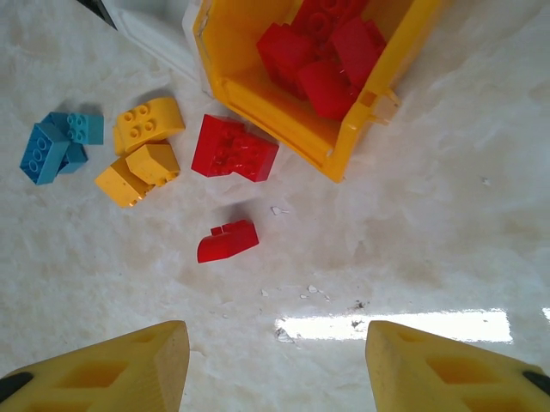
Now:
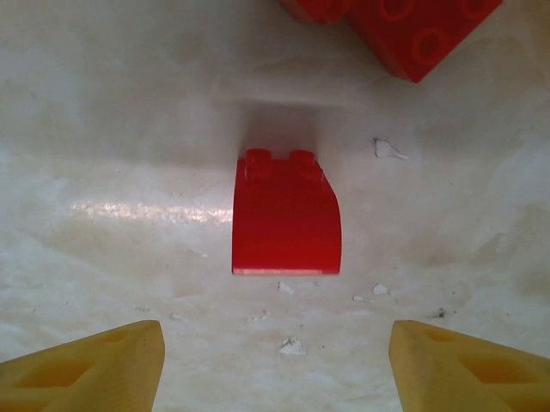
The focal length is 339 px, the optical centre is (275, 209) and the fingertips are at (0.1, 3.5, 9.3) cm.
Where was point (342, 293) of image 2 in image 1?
[293, 294]
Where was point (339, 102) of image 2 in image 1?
[252, 196]
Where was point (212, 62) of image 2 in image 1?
[209, 196]
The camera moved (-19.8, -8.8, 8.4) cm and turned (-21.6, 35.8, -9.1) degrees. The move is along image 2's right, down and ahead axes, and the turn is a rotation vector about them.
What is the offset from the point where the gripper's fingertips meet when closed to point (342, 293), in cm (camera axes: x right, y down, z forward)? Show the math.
Match in image 1: (293, 294)
Lens distortion: small
Without the rotation = (293, 294) rotated by (21.6, -35.8, 9.1) degrees = (51, 146)
Parallax in x = 51 - 342 = -291 px
Pixels from centre = 51 - 275 = -224 px
Depth = (focal length × move right - pixels from centre × move ahead) / parallax = (339 × (-19.8) - (-224) × 8.4) / (-291) = (-6712.2 - (-1881.6)) / (-291) = -4830.6 / (-291) = 16.6 cm
Right of the camera = (x - centre x) × depth / focal length = (342 - 275) × 16.6 / 339 = 3.3 cm
Down from the camera = (y - centre y) × depth / focal length = (293 - 209) × 16.6 / 339 = 4.1 cm
From the fingertips = (right, down, depth) - fingertips = (3.3, 4.1, 16.6) - (0.1, 3.5, 9.3) = (3.2, 0.6, 7.3) cm
Is that point where the fingertips would close? no
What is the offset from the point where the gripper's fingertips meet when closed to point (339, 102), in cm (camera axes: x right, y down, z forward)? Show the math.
Match in image 1: (252, 196)
Lens distortion: small
Without the rotation = (252, 196) rotated by (21.6, -35.8, 9.1) degrees = (-10, 0)
Parallax in x = -10 - 339 = -349 px
Pixels from centre = -10 - 275 = -285 px
Depth = (focal length × move right - pixels from centre × move ahead) / parallax = (339 × (-19.8) - (-285) × 8.4) / (-349) = (-6712.2 - (-2394)) / (-349) = -4318.2 / (-349) = 12.4 cm
Right of the camera = (x - centre x) × depth / focal length = (339 - 275) × 12.4 / 339 = 2.3 cm
Down from the camera = (y - centre y) × depth / focal length = (102 - 209) × 12.4 / 339 = -3.9 cm
From the fingertips = (right, down, depth) - fingertips = (2.3, -3.9, 12.4) - (0.1, 3.5, 9.3) = (2.2, -7.4, 3.1) cm
Is that point where the fingertips would close? no
